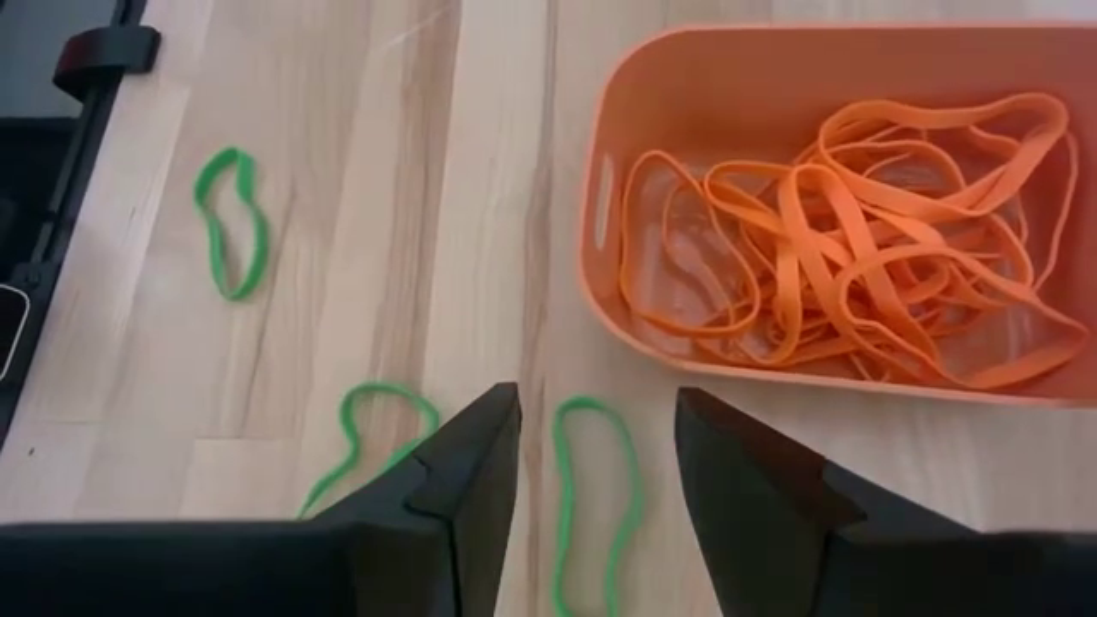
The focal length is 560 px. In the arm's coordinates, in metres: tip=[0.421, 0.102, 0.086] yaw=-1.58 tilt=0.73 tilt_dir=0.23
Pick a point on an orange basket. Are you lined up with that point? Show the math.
Orange basket: pixel (722, 93)
Going straight down, the gripper lands at: (635, 452)
Offset right in the picture: about 0.036 m
Offset up in the picture: about 0.111 m
Picture right, in the arm's axes = (cos(yaw), sin(yaw)) = (cos(-1.58), sin(-1.58)) = (-0.009, -1.000)
Picture up, in the arm's axes = (-sin(yaw), cos(yaw)) = (1.000, -0.009)
Move = offset right * picture right + offset up * picture up = 0.036 * (-0.009, -1.000) + 0.111 * (1.000, -0.009) = (0.111, -0.037) m
Goal = tip + move = (0.421, 0.102) + (0.111, -0.037) = (0.532, 0.065) m
Distance to move = sqrt(0.111^2 + (-0.037)^2) = 0.117 m
Lined up (within 0.02 m)? 0.117 >= 0.02, so no
